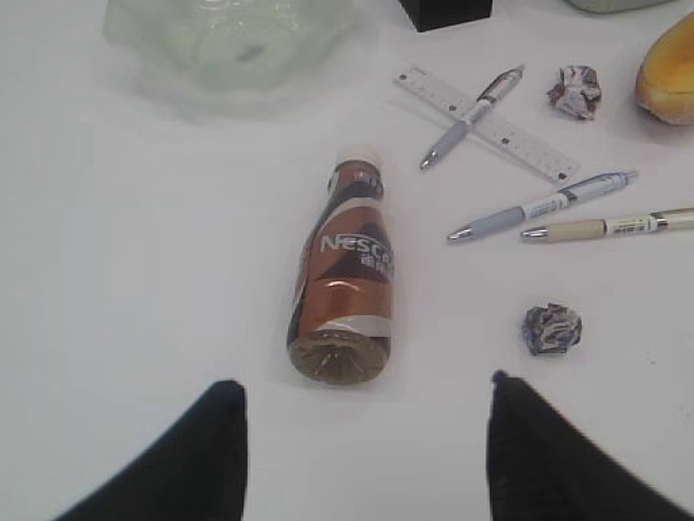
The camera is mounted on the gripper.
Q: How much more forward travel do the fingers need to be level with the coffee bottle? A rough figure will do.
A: ~222 mm
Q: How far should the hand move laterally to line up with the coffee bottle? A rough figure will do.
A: 10 mm to the left
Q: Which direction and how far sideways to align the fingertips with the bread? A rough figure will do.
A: 226 mm to the right
